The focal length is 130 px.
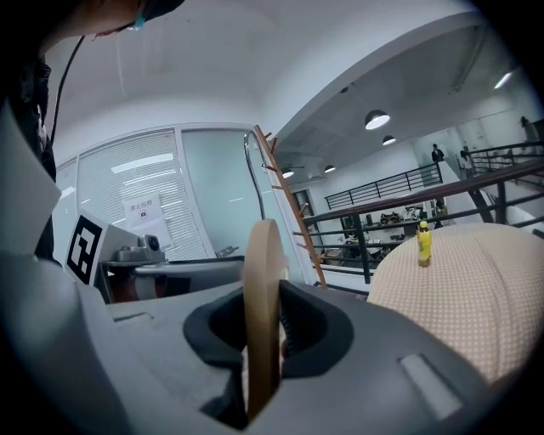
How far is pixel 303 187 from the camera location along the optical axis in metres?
7.311

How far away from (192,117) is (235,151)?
25.89 inches

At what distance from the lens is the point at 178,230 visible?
96.0 cm

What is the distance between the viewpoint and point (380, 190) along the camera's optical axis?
5.389 metres

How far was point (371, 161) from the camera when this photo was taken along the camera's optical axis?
5185 millimetres

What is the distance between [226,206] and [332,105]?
4182 millimetres

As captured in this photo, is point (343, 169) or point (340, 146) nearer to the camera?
point (340, 146)

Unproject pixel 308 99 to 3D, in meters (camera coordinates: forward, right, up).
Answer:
(1.053, 0.380, 1.242)

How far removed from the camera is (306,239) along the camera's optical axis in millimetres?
715

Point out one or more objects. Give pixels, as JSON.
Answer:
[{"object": "hanger", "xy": [261, 280]}, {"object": "coat rack", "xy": [293, 212]}]

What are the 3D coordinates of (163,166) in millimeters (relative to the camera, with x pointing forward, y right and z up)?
(936, -1008, 473)

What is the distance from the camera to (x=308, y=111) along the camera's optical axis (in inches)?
47.71

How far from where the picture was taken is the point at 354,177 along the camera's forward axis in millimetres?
6172

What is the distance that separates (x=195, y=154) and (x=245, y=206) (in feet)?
2.524

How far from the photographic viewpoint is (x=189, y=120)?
42.58 inches

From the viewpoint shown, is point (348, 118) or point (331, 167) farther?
point (331, 167)

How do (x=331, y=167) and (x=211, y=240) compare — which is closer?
(x=211, y=240)

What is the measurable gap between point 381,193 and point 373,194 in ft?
1.348
